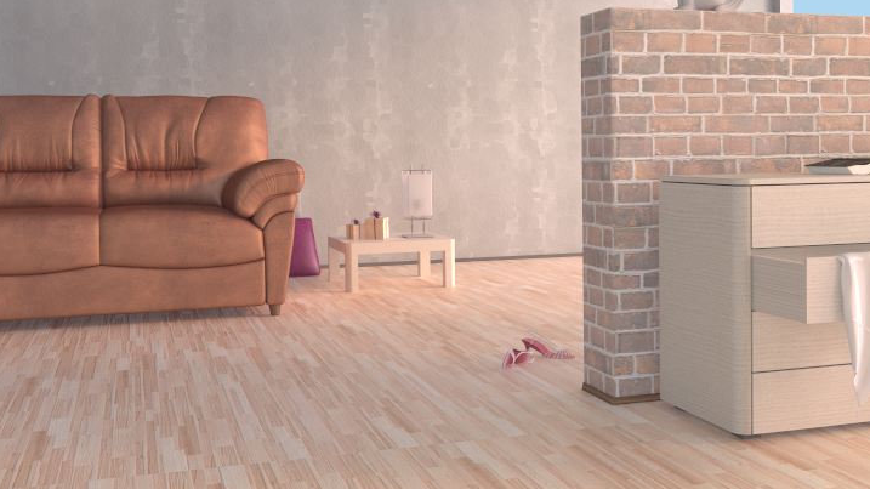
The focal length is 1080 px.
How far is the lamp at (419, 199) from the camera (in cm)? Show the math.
Opposite edges: (414, 169), (414, 237)
Physical size: about 34.8 cm
Size in the image = 237 - 169 = 68 px
Distance = focal length * physical size / size in the image = 1080 * 34.8 / 68 = 552.7 cm
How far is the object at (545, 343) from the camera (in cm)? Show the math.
Opposite edges: (525, 331), (574, 357)
Physical size: about 18.6 cm
Size in the image = sqrt((574 - 525)^2 + (357 - 331)^2) = 55 px
Distance = focal length * physical size / size in the image = 1080 * 18.6 / 55 = 365.2 cm
